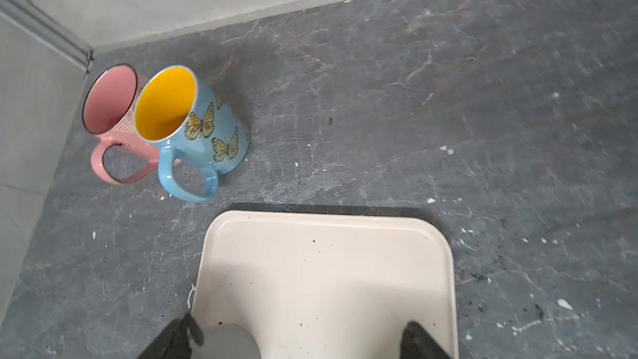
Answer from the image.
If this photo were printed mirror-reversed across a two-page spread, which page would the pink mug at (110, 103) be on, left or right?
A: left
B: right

B: right

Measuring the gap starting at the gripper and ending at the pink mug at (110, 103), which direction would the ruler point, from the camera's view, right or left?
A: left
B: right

A: left

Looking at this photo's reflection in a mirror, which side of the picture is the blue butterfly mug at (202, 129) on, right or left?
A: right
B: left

A: right

